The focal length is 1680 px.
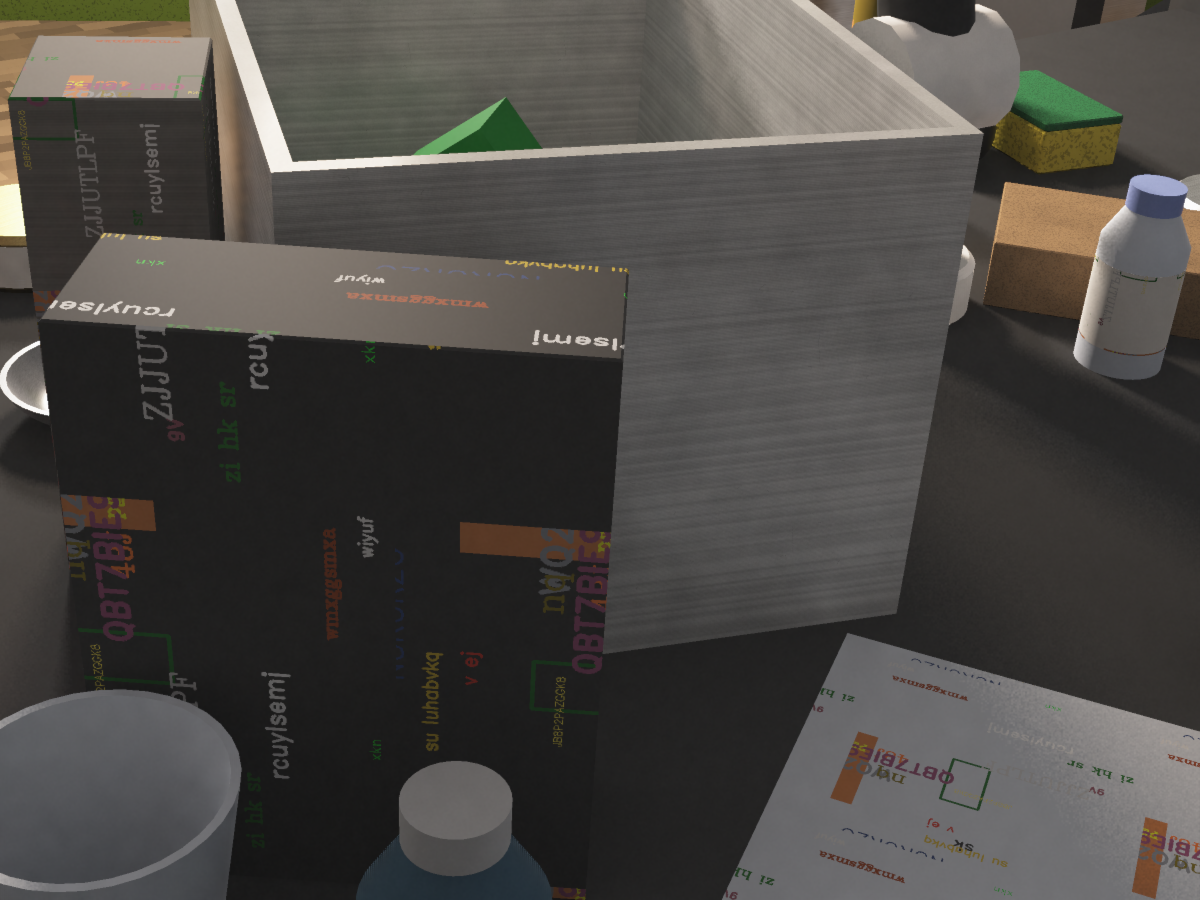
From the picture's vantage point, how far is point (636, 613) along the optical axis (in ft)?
2.265

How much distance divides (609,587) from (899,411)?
0.137m

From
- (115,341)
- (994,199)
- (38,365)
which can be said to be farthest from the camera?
(994,199)

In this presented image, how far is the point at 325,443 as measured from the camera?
0.487 metres

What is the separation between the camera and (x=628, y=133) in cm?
98.9

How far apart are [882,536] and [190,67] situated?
33.9 cm

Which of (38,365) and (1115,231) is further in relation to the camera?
(1115,231)

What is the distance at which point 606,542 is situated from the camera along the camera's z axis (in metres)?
0.501

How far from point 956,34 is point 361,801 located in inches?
21.80

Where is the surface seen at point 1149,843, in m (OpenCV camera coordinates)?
(0.202, 0.145, 0.618)

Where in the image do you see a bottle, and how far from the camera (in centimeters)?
(1135, 282), 90.4 centimeters

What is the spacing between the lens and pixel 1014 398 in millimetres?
907

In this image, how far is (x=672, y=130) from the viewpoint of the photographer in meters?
0.929

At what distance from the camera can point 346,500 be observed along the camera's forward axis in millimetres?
497

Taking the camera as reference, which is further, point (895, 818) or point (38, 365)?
point (38, 365)

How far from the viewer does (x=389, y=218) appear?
1.868ft

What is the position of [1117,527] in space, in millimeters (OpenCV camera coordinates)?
(247, 37, 802)

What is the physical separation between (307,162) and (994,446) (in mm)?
437
